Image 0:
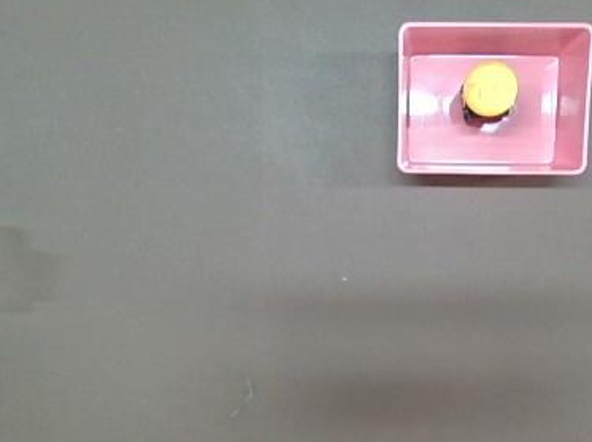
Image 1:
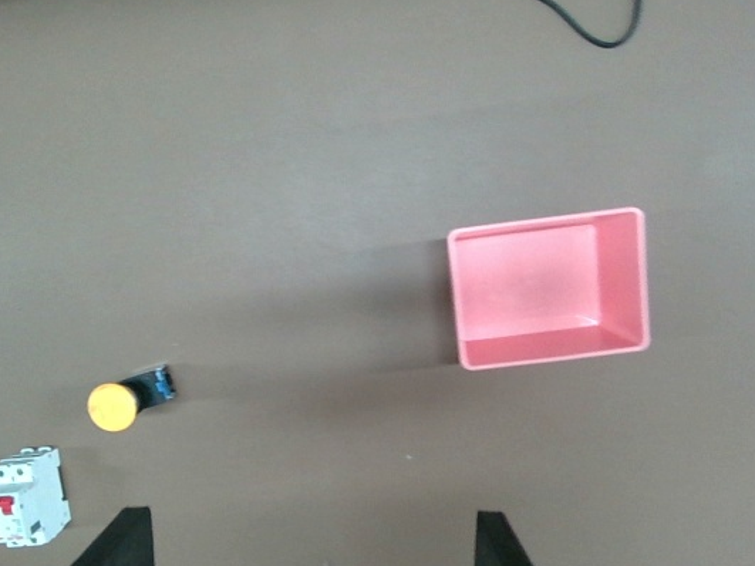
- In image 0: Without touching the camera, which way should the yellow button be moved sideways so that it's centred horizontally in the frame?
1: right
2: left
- 2: left
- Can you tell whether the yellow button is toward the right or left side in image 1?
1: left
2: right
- 1: left
